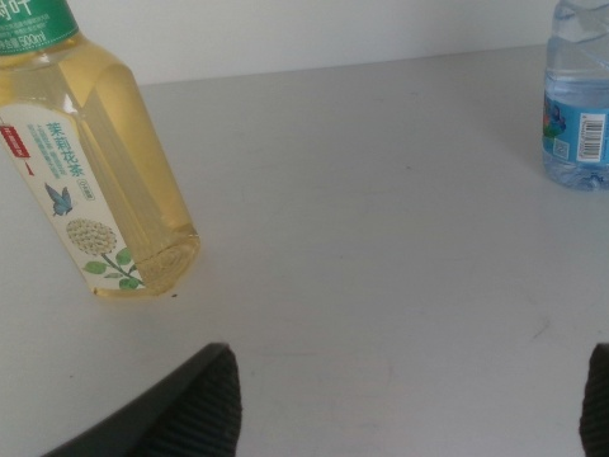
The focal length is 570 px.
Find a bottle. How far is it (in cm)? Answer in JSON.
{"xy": [66, 109], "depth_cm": 27.1}
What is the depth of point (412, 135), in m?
0.47
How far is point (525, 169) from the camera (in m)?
0.41
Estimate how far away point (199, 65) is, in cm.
60.6
